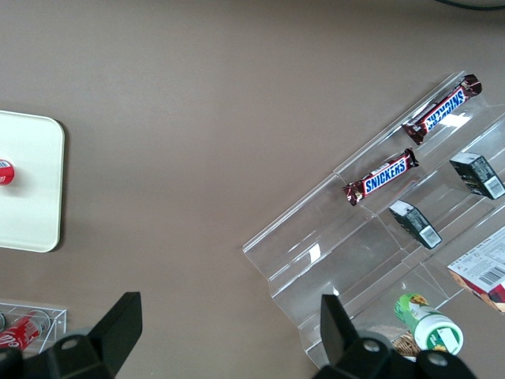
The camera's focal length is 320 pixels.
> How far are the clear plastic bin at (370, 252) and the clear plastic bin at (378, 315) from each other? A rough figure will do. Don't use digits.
one hundred eighteen millimetres
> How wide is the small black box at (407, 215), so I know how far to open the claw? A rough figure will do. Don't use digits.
thirty-five millimetres
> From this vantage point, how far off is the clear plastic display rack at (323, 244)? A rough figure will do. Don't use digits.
six hundred millimetres
